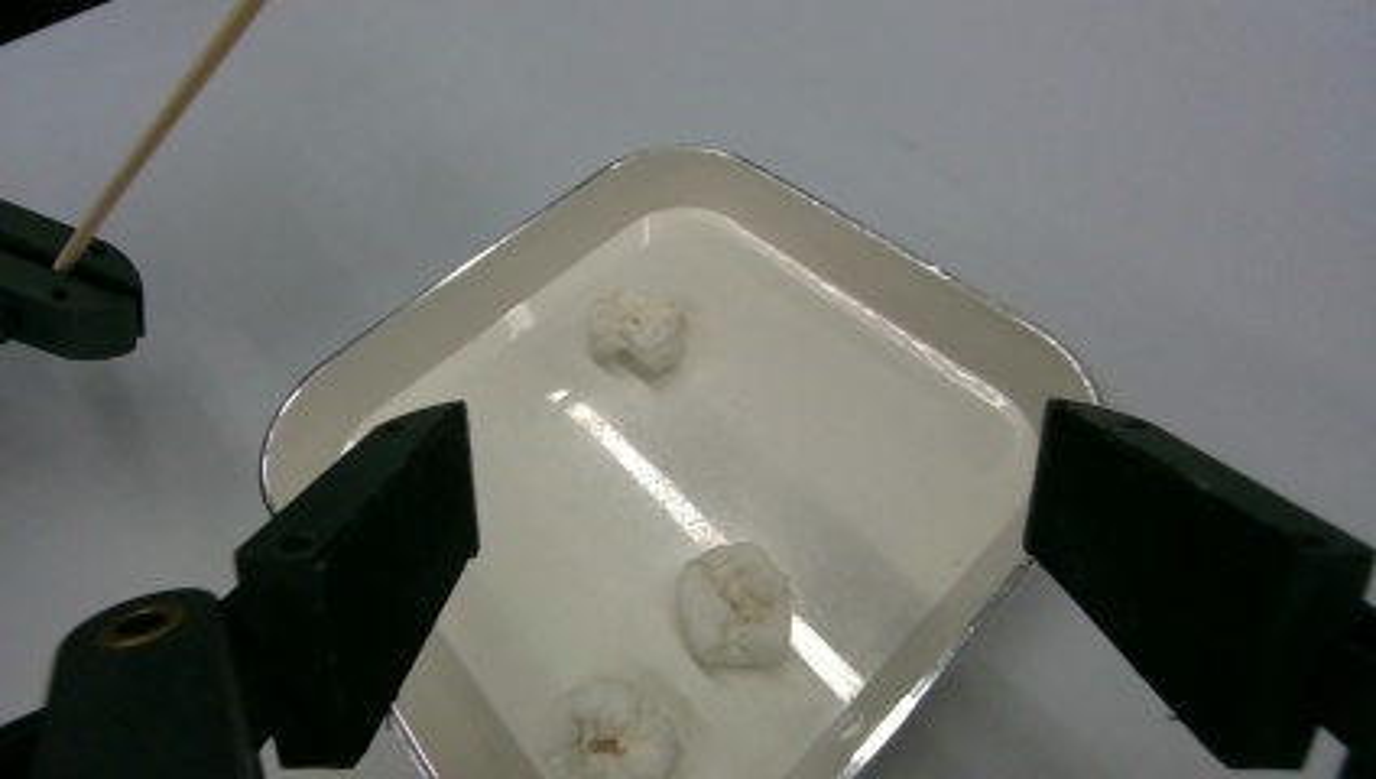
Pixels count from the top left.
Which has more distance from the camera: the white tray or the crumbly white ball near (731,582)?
The white tray
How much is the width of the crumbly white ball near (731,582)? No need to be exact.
2 cm
